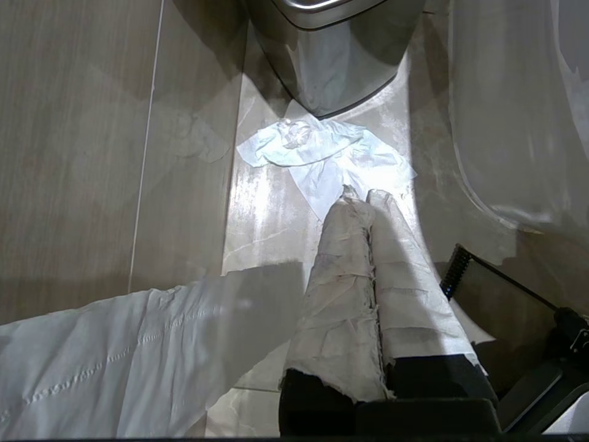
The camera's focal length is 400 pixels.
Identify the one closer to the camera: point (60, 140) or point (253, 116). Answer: Point (60, 140)
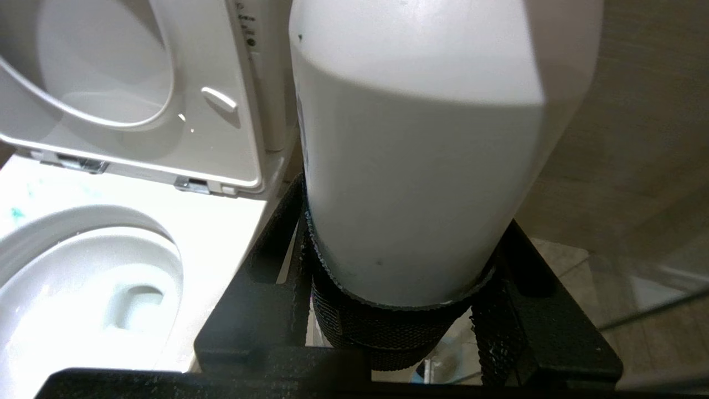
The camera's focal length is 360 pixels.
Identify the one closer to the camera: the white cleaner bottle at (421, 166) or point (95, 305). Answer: The white cleaner bottle at (421, 166)
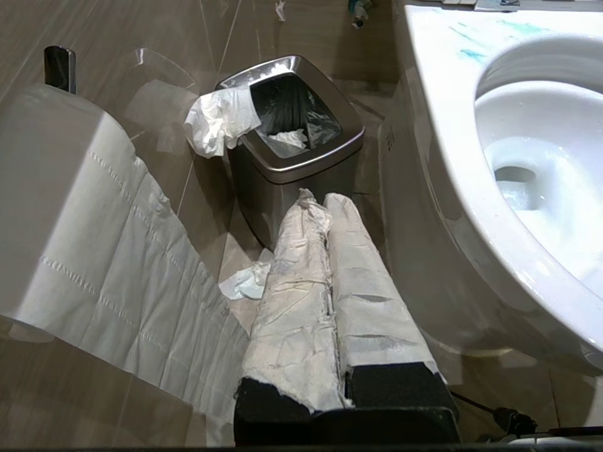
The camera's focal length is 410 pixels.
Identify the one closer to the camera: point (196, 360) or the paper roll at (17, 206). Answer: The paper roll at (17, 206)
